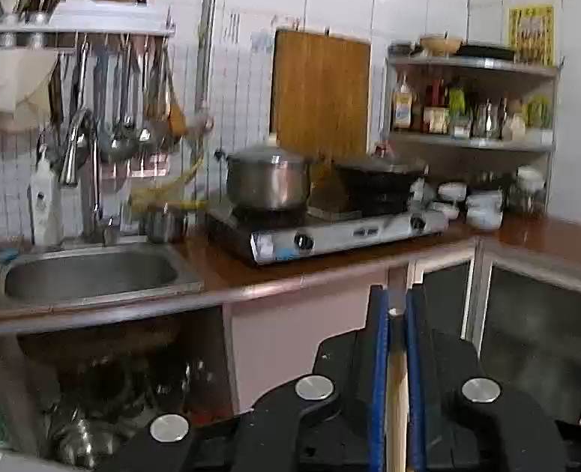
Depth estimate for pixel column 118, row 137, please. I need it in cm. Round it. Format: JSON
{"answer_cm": 130}

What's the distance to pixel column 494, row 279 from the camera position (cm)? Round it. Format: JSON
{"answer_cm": 146}

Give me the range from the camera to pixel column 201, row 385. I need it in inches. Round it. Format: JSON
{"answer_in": 51}

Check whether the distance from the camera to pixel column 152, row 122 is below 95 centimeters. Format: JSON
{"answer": false}

